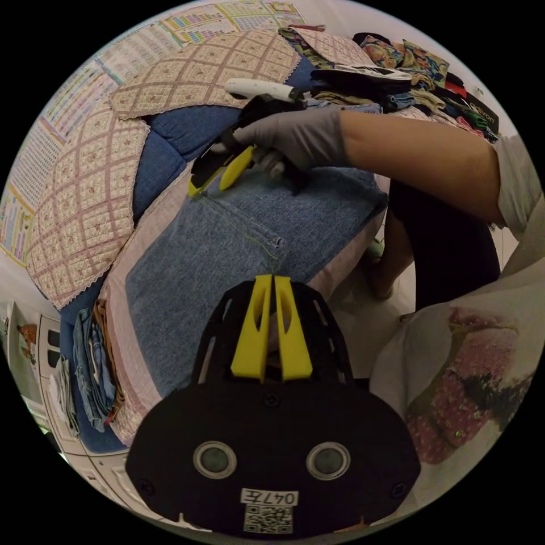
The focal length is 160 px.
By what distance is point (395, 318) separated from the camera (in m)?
0.95

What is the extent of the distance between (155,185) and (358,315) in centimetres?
161.4

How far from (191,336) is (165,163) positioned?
3.455 feet

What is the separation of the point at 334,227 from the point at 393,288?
1.03 m

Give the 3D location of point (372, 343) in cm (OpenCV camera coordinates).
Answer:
(69.6, 46.5, 95.8)

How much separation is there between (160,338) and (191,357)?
106mm

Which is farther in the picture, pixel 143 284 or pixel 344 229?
pixel 143 284

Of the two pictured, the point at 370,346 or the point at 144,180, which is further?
the point at 370,346

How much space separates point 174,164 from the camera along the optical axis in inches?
29.72

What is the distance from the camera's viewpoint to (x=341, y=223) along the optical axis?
35.6 centimetres

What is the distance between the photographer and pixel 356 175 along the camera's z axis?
0.37m

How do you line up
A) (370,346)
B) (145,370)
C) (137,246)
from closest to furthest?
(145,370), (137,246), (370,346)

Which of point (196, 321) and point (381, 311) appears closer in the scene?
point (196, 321)

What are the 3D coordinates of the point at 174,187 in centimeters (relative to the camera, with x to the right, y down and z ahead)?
(-57.1, -51.5, 72.7)

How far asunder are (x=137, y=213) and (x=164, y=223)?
1.313 feet

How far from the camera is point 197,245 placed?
1.321 feet

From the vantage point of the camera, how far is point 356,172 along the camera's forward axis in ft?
1.22

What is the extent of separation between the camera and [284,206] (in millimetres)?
373

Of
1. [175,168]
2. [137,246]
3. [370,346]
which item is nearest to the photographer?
[137,246]

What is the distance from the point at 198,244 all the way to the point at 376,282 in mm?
1041

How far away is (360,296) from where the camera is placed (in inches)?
42.75

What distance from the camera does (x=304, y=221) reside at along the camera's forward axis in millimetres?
359

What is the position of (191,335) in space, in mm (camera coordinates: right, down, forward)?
(-181, 125, 308)
